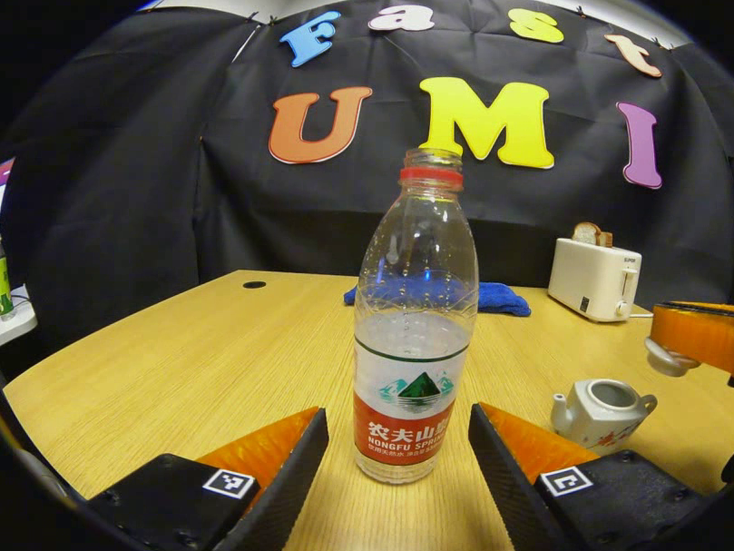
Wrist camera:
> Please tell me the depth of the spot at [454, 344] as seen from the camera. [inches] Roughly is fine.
5 inches
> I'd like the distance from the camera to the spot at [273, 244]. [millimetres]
748 millimetres
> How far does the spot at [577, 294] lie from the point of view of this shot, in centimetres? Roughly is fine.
45 centimetres
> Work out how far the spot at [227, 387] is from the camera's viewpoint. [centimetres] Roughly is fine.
24 centimetres
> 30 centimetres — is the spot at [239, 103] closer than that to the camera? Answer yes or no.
no
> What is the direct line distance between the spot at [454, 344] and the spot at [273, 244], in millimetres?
708 millimetres
